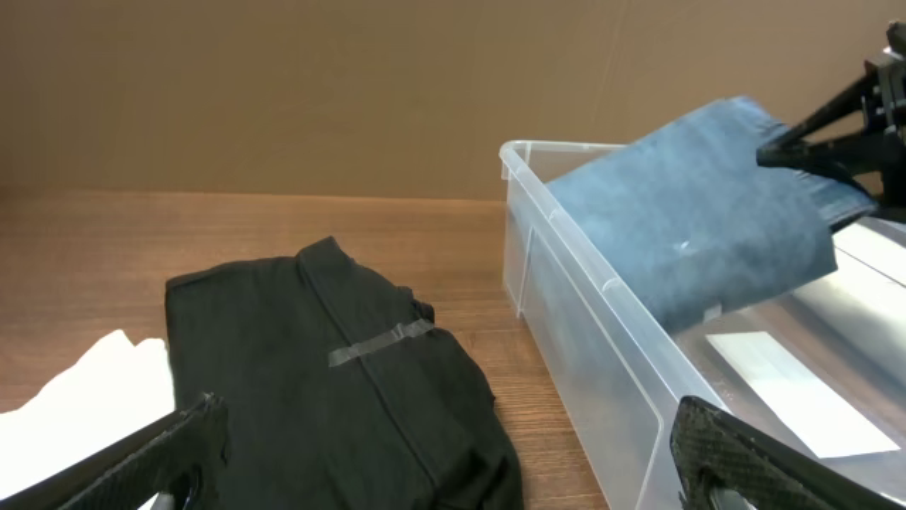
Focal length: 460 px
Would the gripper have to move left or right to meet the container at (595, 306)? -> right
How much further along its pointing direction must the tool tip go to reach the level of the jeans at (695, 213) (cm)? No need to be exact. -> 22
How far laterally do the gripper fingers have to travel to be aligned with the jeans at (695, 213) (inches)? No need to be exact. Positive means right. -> +6
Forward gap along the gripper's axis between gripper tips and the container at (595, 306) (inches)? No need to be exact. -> 5
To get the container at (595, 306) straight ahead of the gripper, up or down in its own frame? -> down
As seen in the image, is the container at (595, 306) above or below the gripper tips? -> above
